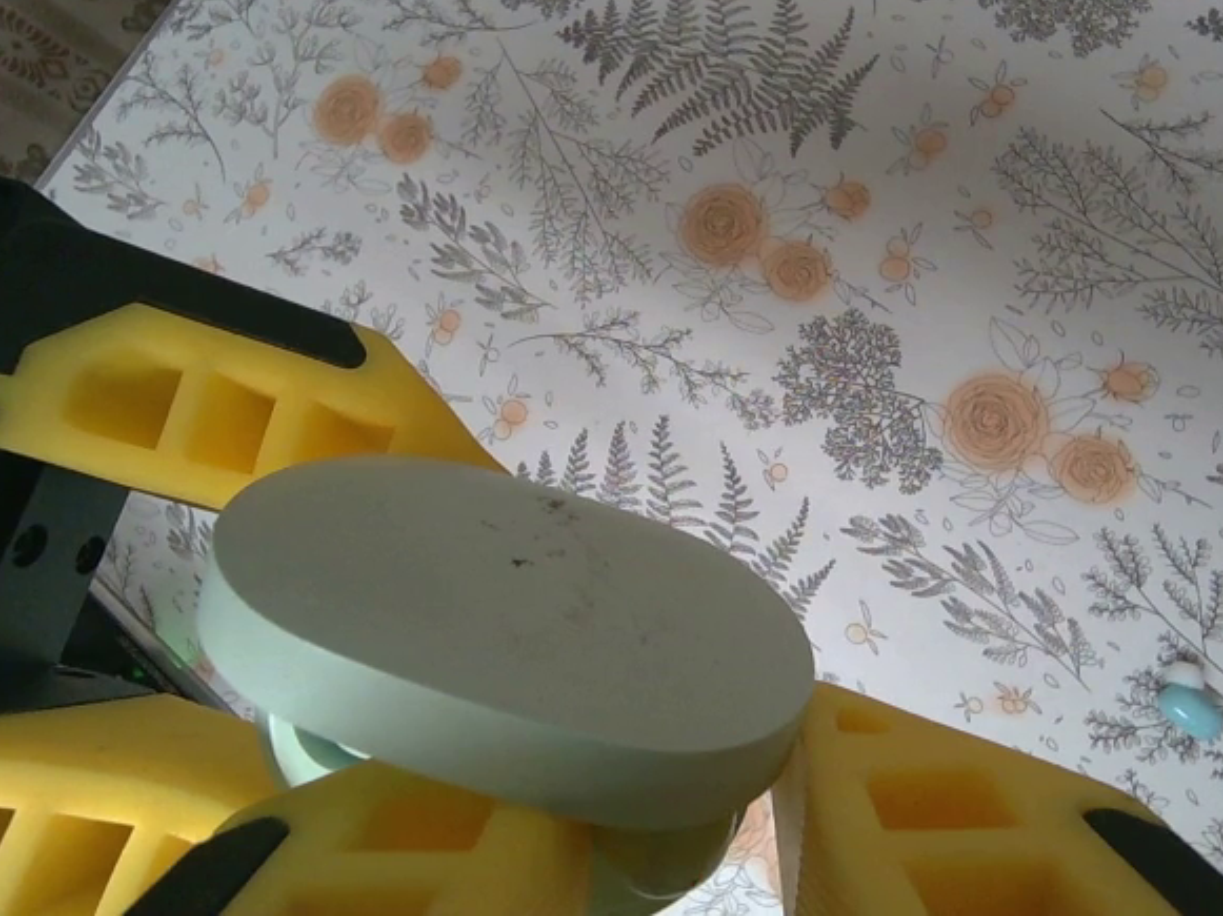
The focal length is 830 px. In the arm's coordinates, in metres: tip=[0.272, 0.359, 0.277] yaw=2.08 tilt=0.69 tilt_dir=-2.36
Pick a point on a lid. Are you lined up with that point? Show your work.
Lid: at (504, 632)
Spot straight below the gripper: (677, 723)
Gap right in the image ≈ -0.010 m
Gap up in the image ≈ 0.011 m
Image right, in the arm's axes = (cos(yaw), sin(yaw)) = (cos(2.08), sin(2.08)) = (-0.487, 0.873)
Image up, in the arm's axes = (-sin(yaw), cos(yaw)) = (-0.873, -0.487)
Move = gap right · image right + gap up · image up = -0.010 · (-0.487, 0.873) + 0.011 · (-0.873, -0.487) = (-0.005, -0.014) m
New position = tip + move = (0.272, 0.359) + (-0.005, -0.014) = (0.267, 0.345) m
Distance to move = √((-0.005)² + (-0.014)²) = 0.015 m
Lined up (within 0.02 m)? 0.015 < 0.02, so yes
